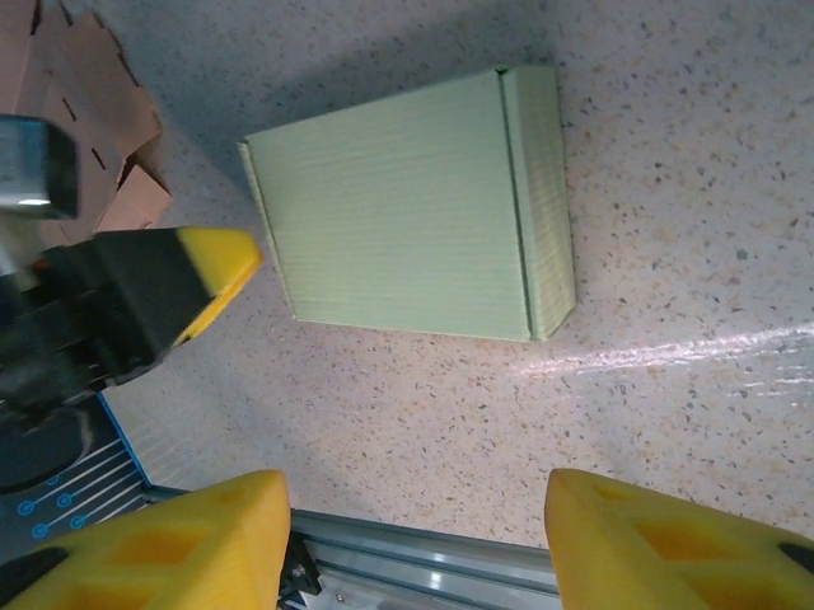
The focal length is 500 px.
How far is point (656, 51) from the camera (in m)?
0.171
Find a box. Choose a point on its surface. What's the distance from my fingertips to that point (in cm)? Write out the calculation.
Where the fingertips would meet: at (416, 494), depth ≈ 9.3 cm
Box: at (407, 210), depth ≈ 20.5 cm
Forward = object depth - fingertip depth = 20.5 - 9.3 = 11.2 cm
Right of the fingertips ≈ -0.2 cm
Down from the fingertips ≈ -7.6 cm
Distance = √(forward² + right² + down²) = √(11.2² + (-0.2)² + (-7.6)²) = 13.5 cm
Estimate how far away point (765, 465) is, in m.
0.202
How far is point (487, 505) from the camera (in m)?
0.309
